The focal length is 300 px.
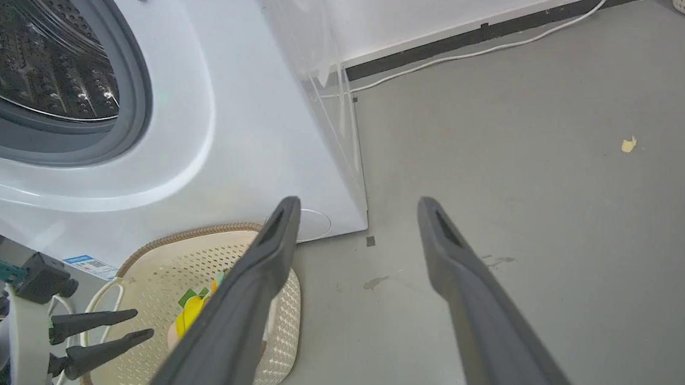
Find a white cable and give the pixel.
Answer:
(478,51)

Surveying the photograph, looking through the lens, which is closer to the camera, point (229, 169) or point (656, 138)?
point (229, 169)

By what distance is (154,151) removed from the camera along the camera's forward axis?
39.4 cm

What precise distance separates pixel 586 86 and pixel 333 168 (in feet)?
2.070

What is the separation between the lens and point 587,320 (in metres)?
0.396

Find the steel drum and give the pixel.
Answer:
(32, 46)

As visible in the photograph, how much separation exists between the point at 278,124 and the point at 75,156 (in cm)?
29.2

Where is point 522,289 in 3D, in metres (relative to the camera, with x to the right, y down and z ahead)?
(0.276, 0.150, 0.445)

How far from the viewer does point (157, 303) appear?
0.542m

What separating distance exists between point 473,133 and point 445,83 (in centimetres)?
20.0

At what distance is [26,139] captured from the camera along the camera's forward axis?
1.302 feet

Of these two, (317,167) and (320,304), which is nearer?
(317,167)

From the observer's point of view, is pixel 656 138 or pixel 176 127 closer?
pixel 176 127

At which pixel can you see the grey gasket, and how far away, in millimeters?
[140,95], 326 millimeters

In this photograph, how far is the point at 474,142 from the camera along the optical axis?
0.632 metres

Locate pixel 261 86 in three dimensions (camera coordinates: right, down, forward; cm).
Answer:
(-8.3, -10.9, 30.4)

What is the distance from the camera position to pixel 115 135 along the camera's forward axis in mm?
367

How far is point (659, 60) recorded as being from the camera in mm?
602

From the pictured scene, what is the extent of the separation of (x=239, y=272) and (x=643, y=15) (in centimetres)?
111.8

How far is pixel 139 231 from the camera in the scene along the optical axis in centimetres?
51.0
